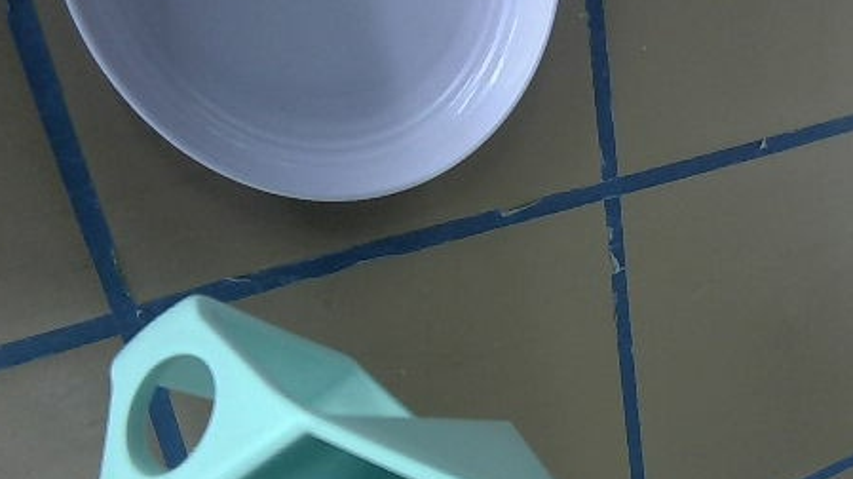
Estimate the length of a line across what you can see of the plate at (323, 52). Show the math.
Real size ≈ 18.1 cm
Edges: (92, 55), (542, 55)
Size in pixels = 542 − 92 = 450 px
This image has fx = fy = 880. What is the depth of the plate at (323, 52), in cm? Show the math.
Depth = focal length × real size ÷ size in pixels = 880 × 18.1 ÷ 450 = 35.4 cm
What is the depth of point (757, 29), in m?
0.471
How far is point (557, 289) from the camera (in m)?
0.467
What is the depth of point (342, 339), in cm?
42.1
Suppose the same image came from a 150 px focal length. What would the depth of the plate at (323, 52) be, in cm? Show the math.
Depth = focal length × real size ÷ size in pixels = 150 × 18.1 ÷ 450 = 6.0 cm
